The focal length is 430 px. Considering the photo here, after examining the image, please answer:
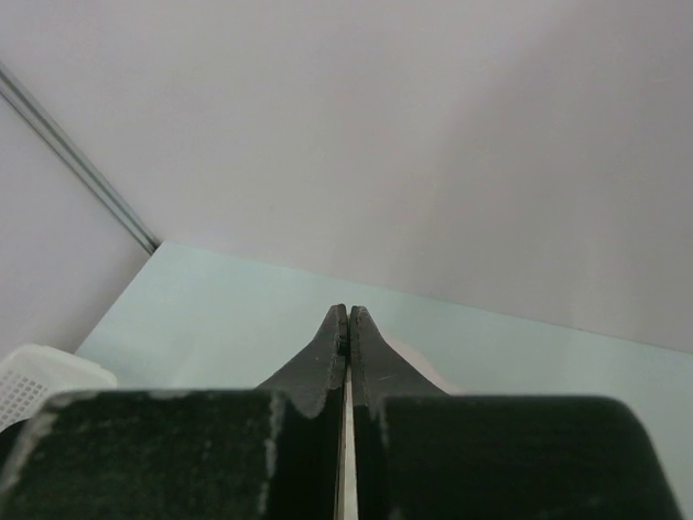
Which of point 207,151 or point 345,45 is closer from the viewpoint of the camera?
point 345,45

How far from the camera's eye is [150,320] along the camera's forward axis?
33.62 inches

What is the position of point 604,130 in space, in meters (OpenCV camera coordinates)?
(0.232, -0.116, 0.381)

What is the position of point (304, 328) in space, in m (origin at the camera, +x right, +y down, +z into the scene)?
(-0.071, 0.118, 0.740)

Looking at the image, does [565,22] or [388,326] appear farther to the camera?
[388,326]

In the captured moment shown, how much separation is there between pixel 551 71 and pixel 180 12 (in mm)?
387

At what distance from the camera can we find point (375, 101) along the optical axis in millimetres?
457

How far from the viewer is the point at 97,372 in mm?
670

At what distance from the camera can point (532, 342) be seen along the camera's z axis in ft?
2.04

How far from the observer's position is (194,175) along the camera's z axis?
0.71 meters

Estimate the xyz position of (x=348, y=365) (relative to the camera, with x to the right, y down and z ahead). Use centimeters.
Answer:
(0.1, 2.3, 9.3)

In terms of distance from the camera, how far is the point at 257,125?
1.833 feet

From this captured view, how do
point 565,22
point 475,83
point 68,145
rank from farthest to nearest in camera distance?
point 68,145, point 475,83, point 565,22

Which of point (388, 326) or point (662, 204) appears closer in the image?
point (662, 204)

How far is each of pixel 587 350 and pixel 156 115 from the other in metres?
0.70

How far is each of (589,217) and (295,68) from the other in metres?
0.36

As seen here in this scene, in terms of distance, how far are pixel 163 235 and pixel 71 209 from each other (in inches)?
7.15

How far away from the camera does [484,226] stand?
21.09 inches

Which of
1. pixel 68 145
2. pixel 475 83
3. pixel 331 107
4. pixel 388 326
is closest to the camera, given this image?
pixel 475 83

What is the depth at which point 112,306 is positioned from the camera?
0.91 meters

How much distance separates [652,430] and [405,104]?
19.45 inches

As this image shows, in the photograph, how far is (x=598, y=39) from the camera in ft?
1.08

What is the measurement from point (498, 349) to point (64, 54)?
74.7 centimetres
